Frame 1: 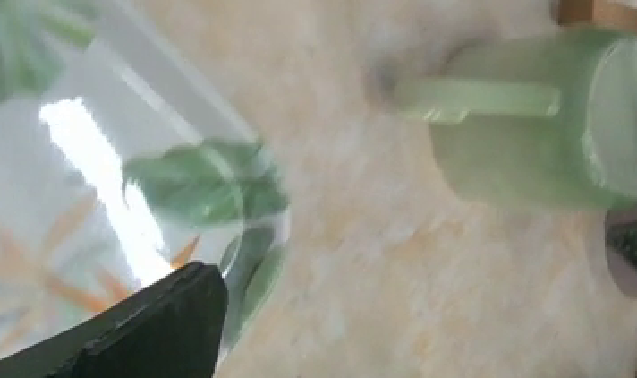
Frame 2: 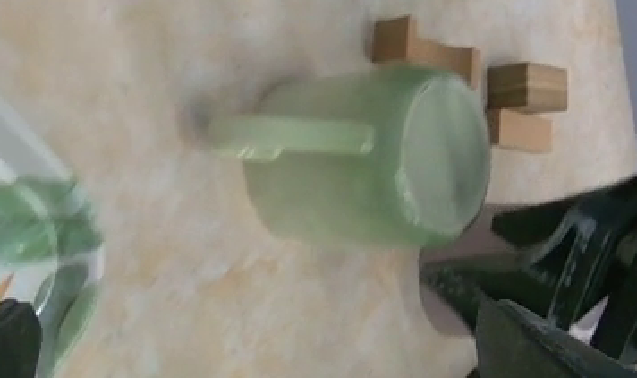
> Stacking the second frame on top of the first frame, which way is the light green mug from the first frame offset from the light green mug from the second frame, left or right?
right
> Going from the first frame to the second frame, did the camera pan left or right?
right
